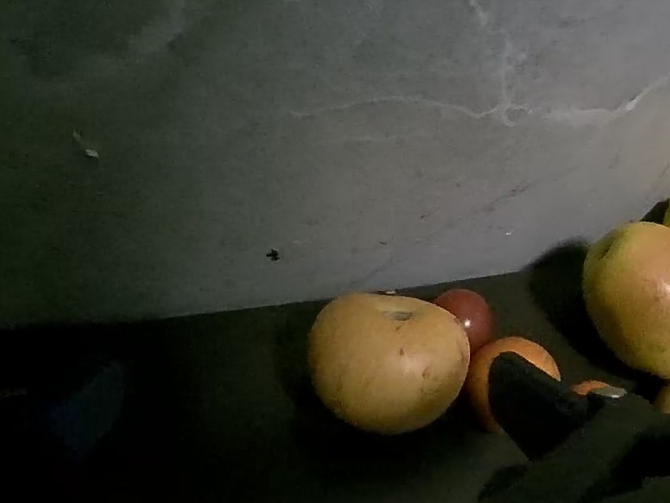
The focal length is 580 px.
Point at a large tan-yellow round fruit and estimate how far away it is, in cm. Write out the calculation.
Location: (387, 359)
Opposite edges: (309, 363), (468, 363)
Apparent size = 468 - 309 = 159 px
Actual size ≈ 4.8 cm
Depth = focal length × actual size / apparent size = 580 × 4.8 / 159 = 17.5 cm
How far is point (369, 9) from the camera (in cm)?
12.9
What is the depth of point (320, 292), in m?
0.220
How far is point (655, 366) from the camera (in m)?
0.183
